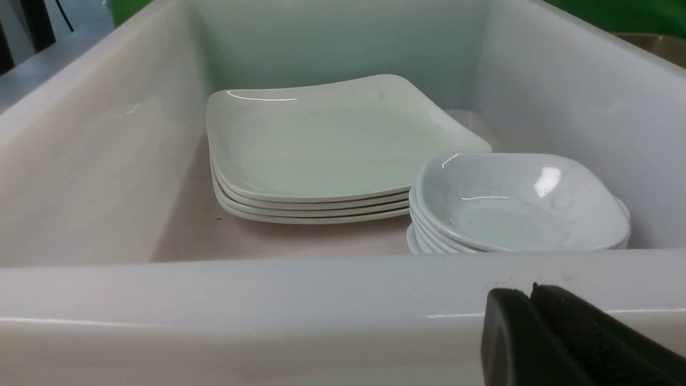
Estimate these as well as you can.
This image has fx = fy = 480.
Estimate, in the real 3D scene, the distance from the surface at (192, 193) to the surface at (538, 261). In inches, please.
14.6 in

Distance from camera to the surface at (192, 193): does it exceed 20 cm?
yes

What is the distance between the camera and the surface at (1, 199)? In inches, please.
8.9 in

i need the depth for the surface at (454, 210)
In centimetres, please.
34.0 cm

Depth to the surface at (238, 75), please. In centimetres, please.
57.8 cm

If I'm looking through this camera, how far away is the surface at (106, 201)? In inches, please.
12.6 in

